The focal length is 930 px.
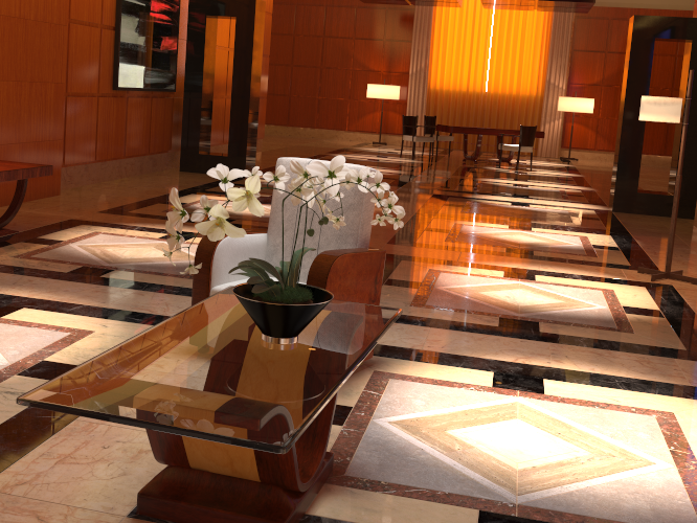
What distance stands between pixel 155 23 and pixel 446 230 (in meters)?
5.19

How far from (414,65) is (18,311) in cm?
1955

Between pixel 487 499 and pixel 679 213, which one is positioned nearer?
pixel 487 499

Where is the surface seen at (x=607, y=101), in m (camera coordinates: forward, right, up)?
(22.98, 6.32, 3.92)

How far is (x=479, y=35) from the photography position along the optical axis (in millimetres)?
23154

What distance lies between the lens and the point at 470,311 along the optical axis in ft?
19.4

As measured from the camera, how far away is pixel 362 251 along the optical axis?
14.2 feet

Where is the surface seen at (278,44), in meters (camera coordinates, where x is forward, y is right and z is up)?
(24.20, -1.84, 5.75)

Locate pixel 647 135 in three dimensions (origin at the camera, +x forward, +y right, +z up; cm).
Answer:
(2295, 724, 308)

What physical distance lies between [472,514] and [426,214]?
7.49 meters

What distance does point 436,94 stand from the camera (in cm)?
2365

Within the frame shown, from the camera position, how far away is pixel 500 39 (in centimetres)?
2308

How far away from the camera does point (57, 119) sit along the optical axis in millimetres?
9429

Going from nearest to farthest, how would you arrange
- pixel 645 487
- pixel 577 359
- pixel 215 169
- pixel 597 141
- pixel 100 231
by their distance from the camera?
pixel 215 169 < pixel 645 487 < pixel 577 359 < pixel 100 231 < pixel 597 141

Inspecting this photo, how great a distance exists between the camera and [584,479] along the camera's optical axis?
344 centimetres

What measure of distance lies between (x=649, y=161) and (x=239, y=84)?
537 inches

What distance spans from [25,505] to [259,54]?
10.8 meters

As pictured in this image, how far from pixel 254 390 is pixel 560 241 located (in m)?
7.11

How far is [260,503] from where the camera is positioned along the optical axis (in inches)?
111

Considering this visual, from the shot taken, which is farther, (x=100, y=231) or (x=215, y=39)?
(x=215, y=39)

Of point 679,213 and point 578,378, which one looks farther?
point 679,213

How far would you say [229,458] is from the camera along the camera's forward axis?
2.83 meters

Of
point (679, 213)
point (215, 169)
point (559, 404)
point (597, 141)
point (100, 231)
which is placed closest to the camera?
point (215, 169)
